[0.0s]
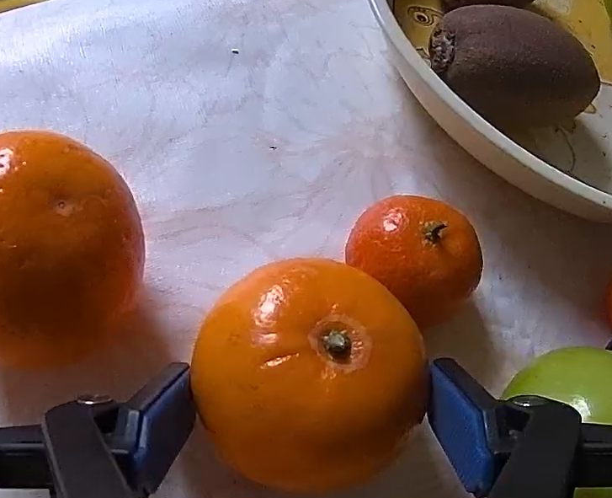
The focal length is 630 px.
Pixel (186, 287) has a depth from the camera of eighteen centimetres.
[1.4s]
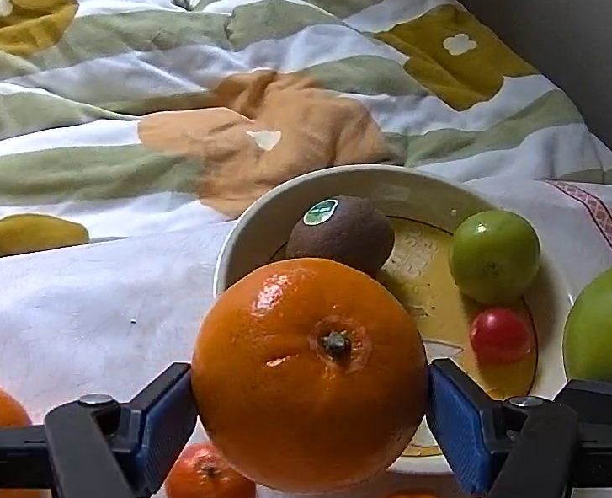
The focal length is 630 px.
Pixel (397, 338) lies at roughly thirteen centimetres from the camera.
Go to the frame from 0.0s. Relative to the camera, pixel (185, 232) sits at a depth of nineteen centimetres.
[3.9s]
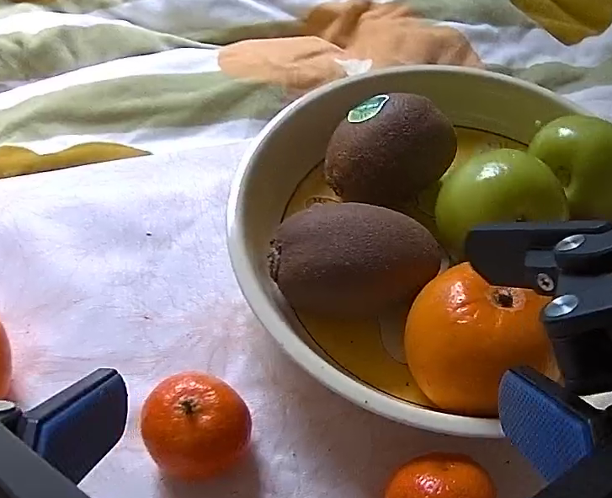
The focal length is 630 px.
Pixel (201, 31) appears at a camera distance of seventy-one centimetres.
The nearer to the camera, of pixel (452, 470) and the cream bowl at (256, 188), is pixel (452, 470).
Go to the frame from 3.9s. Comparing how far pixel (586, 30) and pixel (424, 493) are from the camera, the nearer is pixel (424, 493).
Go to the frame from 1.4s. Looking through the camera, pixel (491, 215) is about thirty-four centimetres away.
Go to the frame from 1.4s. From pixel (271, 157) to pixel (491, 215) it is forty centimetres.
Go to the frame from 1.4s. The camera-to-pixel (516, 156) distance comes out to seventy-two centimetres.
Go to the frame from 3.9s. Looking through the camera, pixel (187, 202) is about thirty-one centimetres away.
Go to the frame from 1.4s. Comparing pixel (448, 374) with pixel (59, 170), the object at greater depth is pixel (59, 170).
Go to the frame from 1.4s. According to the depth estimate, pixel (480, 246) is thirty-three centimetres from the camera.
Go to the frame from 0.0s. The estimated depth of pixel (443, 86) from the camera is nineteen centimetres.
